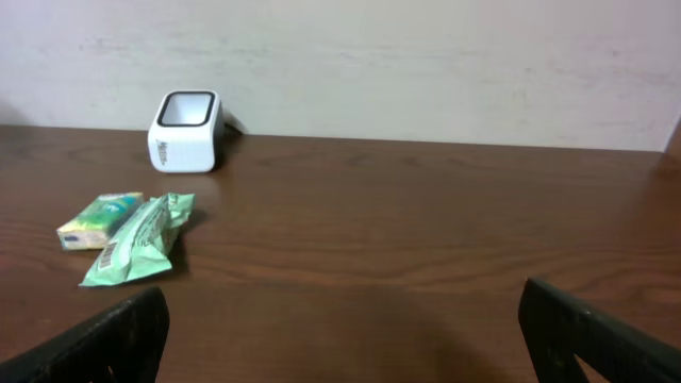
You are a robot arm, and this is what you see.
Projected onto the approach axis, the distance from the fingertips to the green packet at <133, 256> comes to 174 millimeters.
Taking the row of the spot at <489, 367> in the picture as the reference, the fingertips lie above it.
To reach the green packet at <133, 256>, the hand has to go left.
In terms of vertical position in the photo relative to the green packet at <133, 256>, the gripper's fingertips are further down.
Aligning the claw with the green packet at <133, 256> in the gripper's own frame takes 178 millimeters left and 105 millimeters down.
